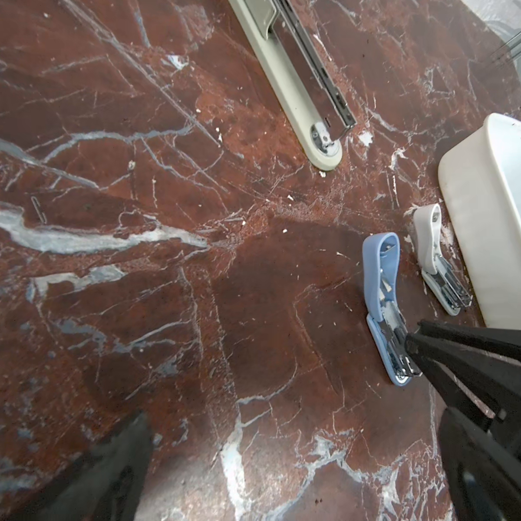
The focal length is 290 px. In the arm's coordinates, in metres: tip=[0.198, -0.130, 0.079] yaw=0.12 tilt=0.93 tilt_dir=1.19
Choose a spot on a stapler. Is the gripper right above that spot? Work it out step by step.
Stapler: pixel (314, 103)
Spot straight below the gripper: (213, 402)
Error right in the image ≈ 0.053 m
Error up in the image ≈ 0.192 m
Image right, in the arm's axes = (cos(yaw), sin(yaw)) = (cos(0.12), sin(0.12)) = (0.993, 0.120)
Image up, in the arm's axes = (-sin(yaw), cos(yaw)) = (-0.120, 0.993)
Move = error right × image right + error up × image up = 0.053 × (0.993, 0.120) + 0.192 × (-0.120, 0.993) = (0.030, 0.197) m
Target = tip + move = (0.198, -0.130) + (0.030, 0.197) = (0.228, 0.067) m
Distance to move = √(0.030² + 0.197²) = 0.199 m
Lined up (within 0.02 m)? 0.199 ≥ 0.02, so no
